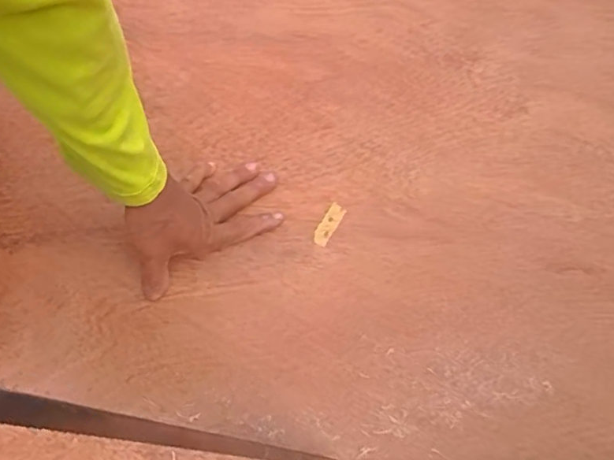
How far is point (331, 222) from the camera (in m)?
0.540
